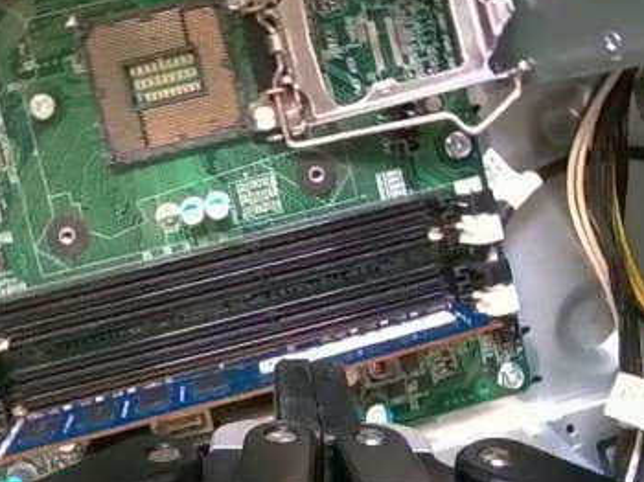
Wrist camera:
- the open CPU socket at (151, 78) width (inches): 1.5
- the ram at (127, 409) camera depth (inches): 7.6
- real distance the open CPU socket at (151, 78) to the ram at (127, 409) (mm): 92
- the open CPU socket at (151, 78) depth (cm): 21.1
